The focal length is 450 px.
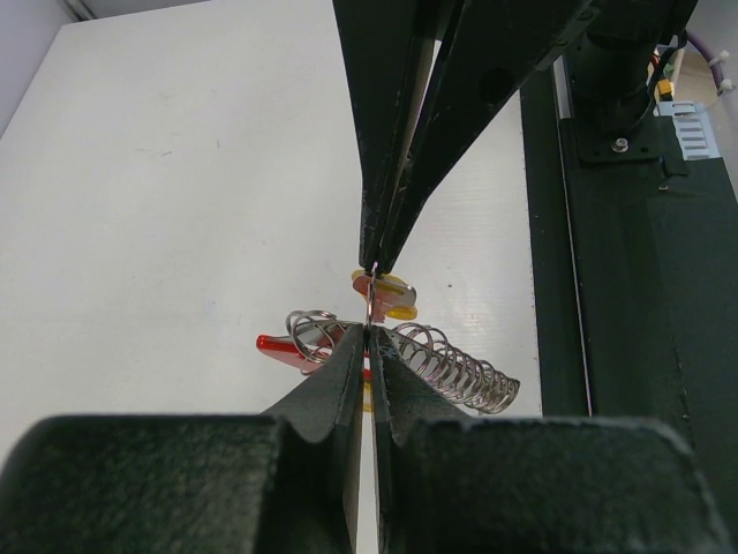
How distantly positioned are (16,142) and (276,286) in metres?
0.477

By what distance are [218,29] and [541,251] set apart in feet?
1.803

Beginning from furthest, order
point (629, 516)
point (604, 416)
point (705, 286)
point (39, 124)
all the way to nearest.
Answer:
point (39, 124), point (705, 286), point (604, 416), point (629, 516)

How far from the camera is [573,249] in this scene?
39.9 cm

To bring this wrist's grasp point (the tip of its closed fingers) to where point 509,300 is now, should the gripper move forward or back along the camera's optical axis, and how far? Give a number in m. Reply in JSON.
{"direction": "forward", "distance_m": 0.240}

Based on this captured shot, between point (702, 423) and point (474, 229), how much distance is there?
9.08 inches

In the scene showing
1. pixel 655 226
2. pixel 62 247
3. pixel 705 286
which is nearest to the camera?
pixel 705 286

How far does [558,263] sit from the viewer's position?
0.399 meters

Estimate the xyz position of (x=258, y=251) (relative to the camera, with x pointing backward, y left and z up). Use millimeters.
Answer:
(-463, 115, 34)

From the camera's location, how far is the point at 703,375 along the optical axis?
330 mm

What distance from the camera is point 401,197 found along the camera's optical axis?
0.434ft

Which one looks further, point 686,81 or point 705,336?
point 686,81

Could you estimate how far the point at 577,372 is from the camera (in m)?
0.358

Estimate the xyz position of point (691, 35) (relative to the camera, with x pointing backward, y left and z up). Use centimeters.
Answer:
(-45.3, -32.4, 25.2)

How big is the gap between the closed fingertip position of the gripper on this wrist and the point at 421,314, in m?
0.253

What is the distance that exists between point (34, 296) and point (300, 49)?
1.427 feet

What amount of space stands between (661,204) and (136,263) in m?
0.520

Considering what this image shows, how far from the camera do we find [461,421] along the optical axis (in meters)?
0.034

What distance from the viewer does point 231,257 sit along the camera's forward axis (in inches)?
18.35

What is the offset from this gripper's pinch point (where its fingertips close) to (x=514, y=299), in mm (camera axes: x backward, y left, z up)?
(-239, -125, 4)

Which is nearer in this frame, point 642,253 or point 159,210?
point 642,253

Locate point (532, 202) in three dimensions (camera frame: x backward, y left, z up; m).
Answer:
(-0.428, -0.153, 0.077)

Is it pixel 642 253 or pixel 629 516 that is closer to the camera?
pixel 629 516

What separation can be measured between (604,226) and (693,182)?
88 millimetres

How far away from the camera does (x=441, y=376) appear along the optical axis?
0.638 feet

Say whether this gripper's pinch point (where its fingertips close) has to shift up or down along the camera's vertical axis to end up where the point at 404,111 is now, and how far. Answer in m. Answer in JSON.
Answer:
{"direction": "up", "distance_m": 0.061}

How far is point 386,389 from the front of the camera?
92 mm
